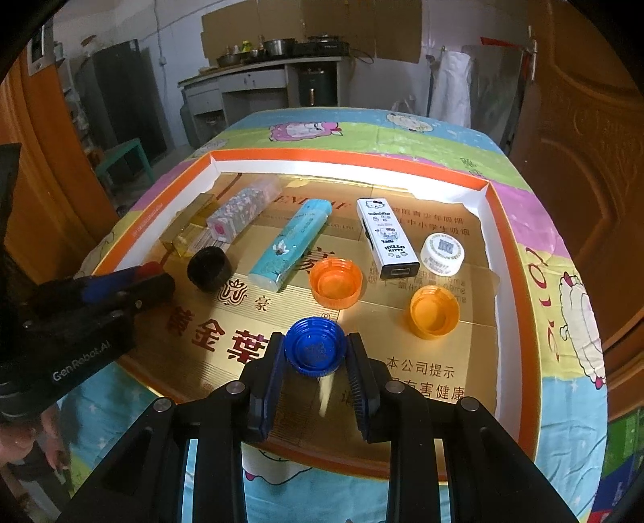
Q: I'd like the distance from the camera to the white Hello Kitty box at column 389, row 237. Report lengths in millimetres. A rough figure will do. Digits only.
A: 157
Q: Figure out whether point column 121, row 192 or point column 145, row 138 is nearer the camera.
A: point column 121, row 192
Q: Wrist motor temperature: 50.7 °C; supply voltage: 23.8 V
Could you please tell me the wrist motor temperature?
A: The wrist motor temperature is 50.7 °C.
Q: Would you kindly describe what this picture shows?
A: A robot gripper reaches over a table with a colourful cartoon cloth, where several caps and small packages lie on a piece of cardboard with Chinese writing, with a kitchen counter in the background.
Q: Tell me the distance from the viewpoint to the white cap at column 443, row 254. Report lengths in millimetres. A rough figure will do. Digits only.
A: 145
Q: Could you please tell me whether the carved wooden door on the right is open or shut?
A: Open
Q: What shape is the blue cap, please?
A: The blue cap is round.
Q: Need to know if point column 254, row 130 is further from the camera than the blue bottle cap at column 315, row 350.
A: yes
